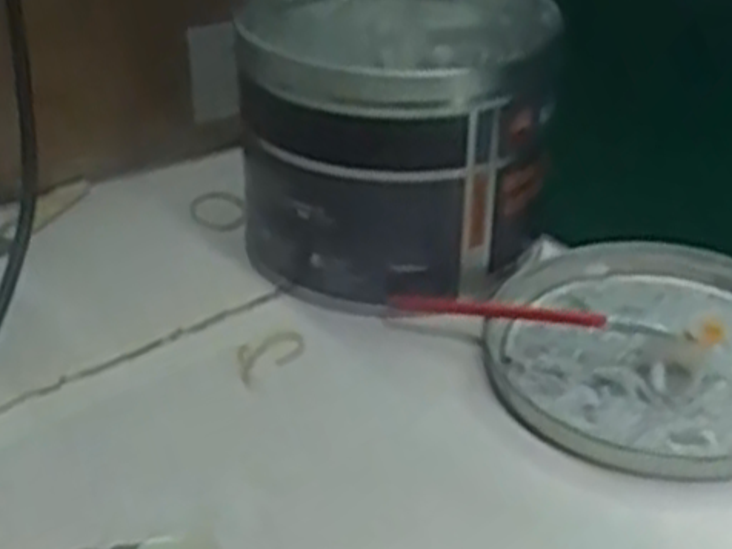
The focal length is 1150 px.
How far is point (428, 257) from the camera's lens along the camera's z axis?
0.44m

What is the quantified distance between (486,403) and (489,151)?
0.10 m

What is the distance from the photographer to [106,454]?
1.276ft

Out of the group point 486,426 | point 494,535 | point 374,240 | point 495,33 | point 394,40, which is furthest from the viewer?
point 394,40

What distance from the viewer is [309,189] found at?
438 mm

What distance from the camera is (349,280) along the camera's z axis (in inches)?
17.72

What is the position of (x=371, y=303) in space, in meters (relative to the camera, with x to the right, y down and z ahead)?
(0.002, 0.011, 0.452)

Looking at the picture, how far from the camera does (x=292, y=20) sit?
1.645 feet

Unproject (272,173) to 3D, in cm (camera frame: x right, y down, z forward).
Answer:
(-3.6, -4.0, 45.5)

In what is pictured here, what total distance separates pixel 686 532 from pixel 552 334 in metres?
0.11

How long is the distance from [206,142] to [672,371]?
251 millimetres

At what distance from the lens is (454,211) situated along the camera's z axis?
439 mm

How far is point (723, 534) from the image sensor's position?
353mm

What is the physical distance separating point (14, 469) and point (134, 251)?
119mm

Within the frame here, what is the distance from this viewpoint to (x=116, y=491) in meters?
0.38

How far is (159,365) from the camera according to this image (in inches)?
16.82

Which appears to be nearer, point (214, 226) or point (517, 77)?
point (517, 77)

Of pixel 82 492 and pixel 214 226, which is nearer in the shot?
pixel 82 492

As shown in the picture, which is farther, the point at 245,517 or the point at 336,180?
the point at 336,180

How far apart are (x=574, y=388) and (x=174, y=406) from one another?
14.4 centimetres

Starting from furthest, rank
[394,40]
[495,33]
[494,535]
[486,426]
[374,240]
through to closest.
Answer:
[394,40]
[495,33]
[374,240]
[486,426]
[494,535]

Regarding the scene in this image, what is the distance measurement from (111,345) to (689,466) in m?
0.21

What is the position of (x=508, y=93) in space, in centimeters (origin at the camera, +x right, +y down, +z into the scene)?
(5.3, -6.8, 42.9)
